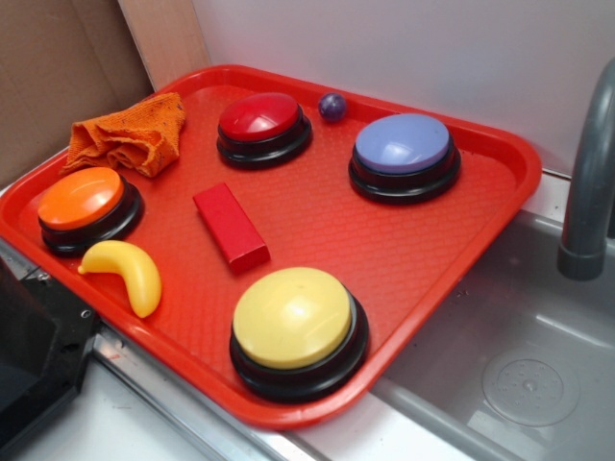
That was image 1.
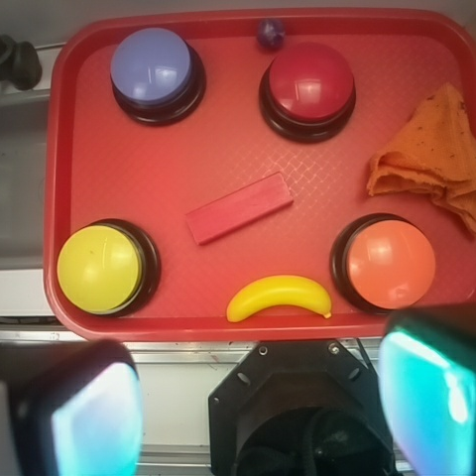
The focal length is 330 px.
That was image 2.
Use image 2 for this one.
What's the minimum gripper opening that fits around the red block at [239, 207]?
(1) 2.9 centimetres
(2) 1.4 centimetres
(1) 2.9 centimetres
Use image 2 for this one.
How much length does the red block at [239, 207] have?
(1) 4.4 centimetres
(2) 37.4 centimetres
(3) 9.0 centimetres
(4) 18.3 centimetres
(3) 9.0 centimetres
